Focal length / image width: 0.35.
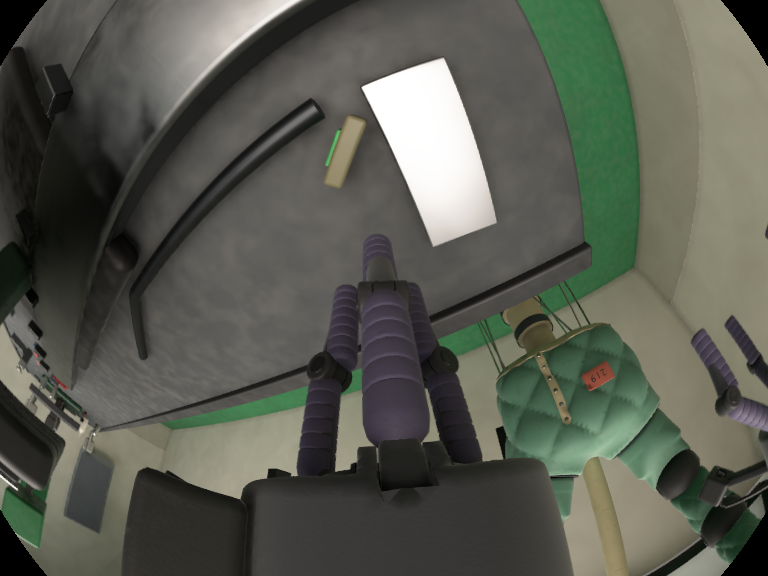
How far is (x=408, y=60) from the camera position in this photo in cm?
17.4

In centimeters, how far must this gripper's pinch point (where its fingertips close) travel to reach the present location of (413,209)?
16.5

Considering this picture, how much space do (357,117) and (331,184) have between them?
0.062 m

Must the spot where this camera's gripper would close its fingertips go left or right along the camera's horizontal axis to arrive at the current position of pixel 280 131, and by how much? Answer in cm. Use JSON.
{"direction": "left", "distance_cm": 8.6}

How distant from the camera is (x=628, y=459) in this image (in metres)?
0.304

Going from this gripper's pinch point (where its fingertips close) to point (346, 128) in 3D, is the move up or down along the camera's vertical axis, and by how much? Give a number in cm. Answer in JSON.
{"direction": "up", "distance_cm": 12.8}

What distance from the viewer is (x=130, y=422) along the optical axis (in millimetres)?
793

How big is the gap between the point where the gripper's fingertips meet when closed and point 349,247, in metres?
0.173

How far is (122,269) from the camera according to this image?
0.234 m

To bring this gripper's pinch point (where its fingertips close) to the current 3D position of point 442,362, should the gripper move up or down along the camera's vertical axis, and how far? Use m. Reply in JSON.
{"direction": "down", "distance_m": 0.028}

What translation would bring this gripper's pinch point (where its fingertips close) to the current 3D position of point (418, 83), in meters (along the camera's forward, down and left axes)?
(0.046, -0.174, -0.032)

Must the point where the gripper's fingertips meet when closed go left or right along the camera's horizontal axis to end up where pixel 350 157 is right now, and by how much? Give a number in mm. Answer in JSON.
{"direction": "left", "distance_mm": 25}

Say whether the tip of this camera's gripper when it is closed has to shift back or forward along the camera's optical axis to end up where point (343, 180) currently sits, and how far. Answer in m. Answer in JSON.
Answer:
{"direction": "forward", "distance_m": 0.083}

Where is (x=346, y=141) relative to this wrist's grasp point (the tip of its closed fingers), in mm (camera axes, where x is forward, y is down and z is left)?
(60, -120, 28)

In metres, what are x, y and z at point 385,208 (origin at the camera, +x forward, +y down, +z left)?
(0.267, -0.082, -0.002)

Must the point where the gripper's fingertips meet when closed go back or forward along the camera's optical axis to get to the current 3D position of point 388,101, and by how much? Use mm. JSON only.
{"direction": "forward", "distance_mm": 57}

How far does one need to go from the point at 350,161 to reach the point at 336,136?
0.082 ft

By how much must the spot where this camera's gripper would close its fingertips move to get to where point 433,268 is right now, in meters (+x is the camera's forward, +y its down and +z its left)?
(0.186, -0.025, -0.062)

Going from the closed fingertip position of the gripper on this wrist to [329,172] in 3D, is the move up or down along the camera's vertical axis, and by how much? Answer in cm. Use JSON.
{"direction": "up", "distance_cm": 9.9}

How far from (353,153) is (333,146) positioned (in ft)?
0.061
